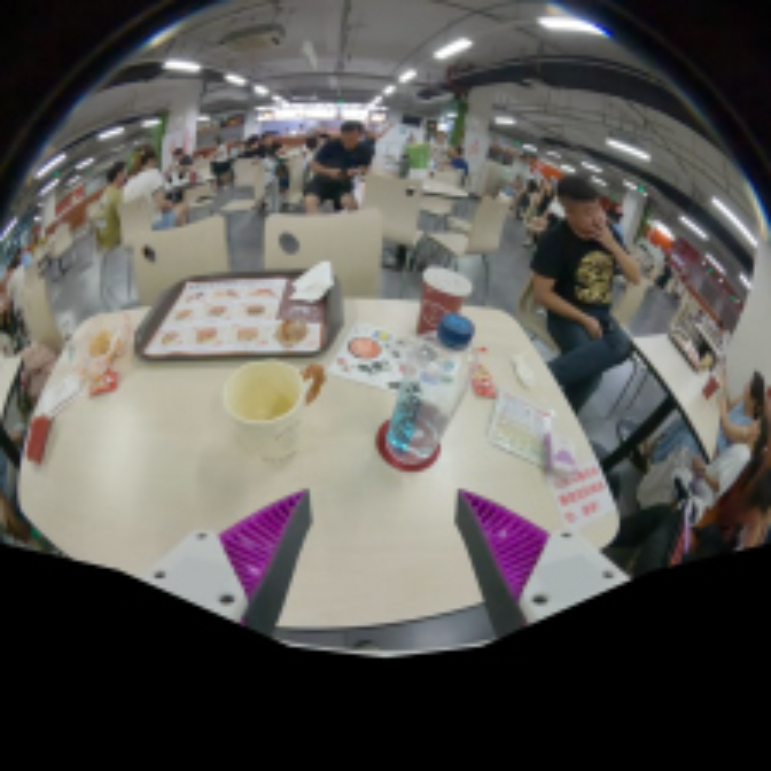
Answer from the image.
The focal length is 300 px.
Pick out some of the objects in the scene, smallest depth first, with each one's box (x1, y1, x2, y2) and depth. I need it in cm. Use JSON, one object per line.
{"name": "clear plastic bottle", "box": [386, 313, 475, 465], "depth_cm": 26.2}
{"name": "red paper cup", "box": [416, 268, 472, 334], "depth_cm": 48.4}
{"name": "red sauce packet", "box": [472, 365, 496, 399], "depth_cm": 50.9}
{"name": "brown serving tray", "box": [134, 272, 344, 361], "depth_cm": 53.9}
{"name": "white crumpled napkin", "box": [293, 262, 334, 303], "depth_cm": 60.3}
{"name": "beige chair", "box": [131, 217, 231, 306], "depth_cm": 65.2}
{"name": "beige chair", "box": [265, 210, 382, 299], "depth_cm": 78.2}
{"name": "beige chair", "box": [516, 275, 561, 351], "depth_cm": 138.9}
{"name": "beige chair", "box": [361, 176, 423, 251], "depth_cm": 152.2}
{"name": "beige chair", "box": [427, 196, 509, 299], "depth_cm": 176.6}
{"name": "beige chair", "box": [286, 155, 306, 207], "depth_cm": 234.7}
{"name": "beige chair", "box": [182, 182, 213, 213], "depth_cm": 237.5}
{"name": "beige chair", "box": [434, 169, 461, 186], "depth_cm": 254.4}

